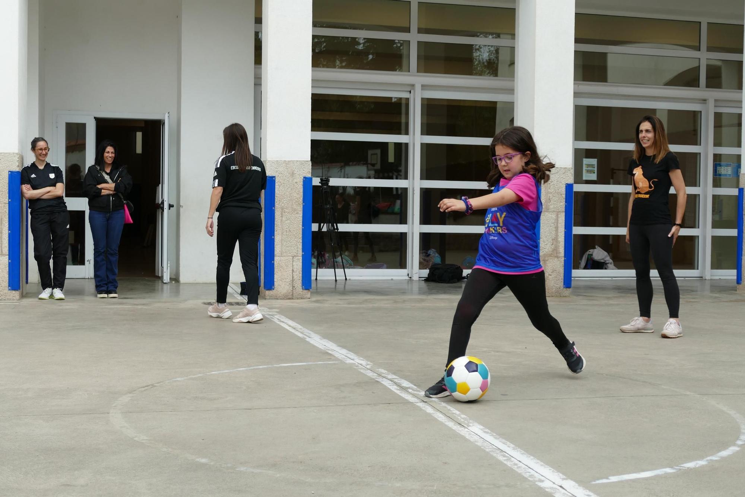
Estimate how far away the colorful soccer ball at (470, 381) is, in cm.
473.8
